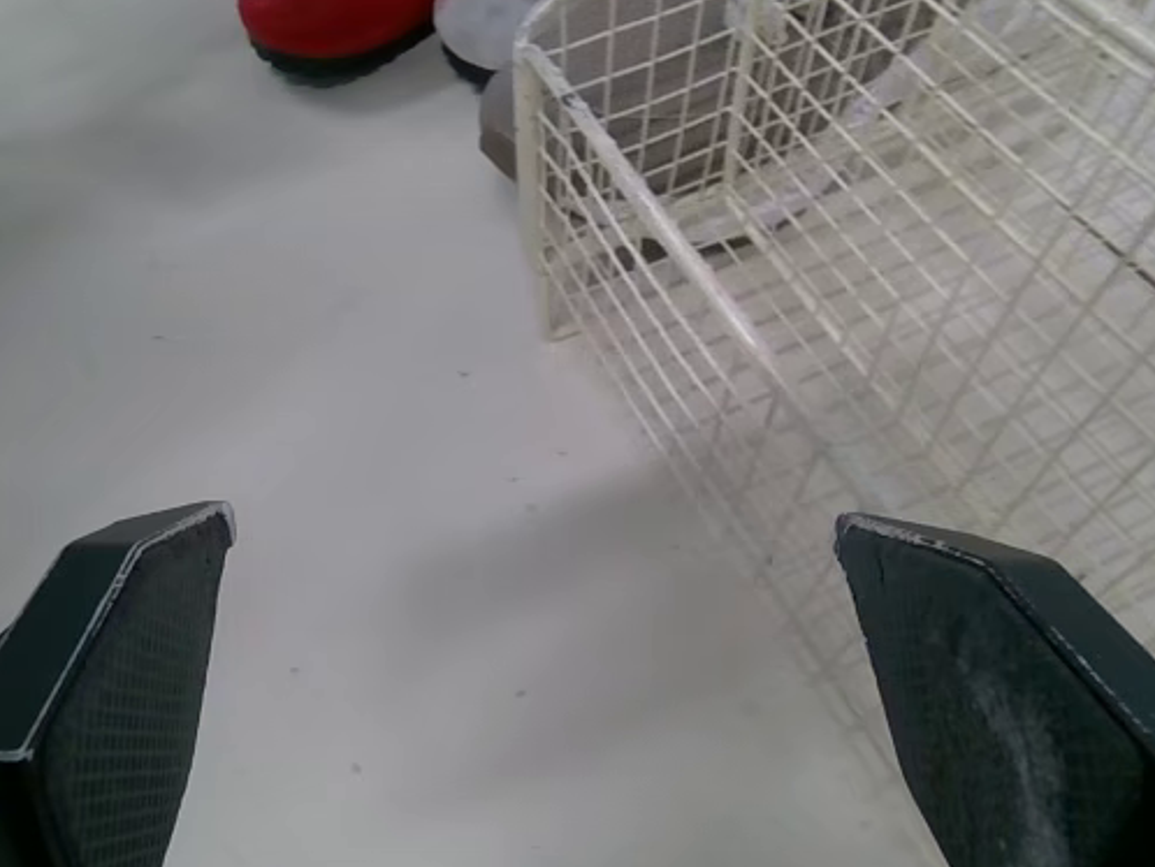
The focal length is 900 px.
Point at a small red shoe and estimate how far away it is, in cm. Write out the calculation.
Location: (328, 15)
Endpoints: (240, 15), (430, 15)
Size in pixels = 430 - 240 = 190 px
True size ≈ 7.6 cm
Distance from the camera = focal length · true size / size in pixels = 900 · 7.6 / 190 = 36.0 cm
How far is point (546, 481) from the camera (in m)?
0.246
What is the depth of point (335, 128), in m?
0.336
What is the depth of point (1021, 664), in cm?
6.9
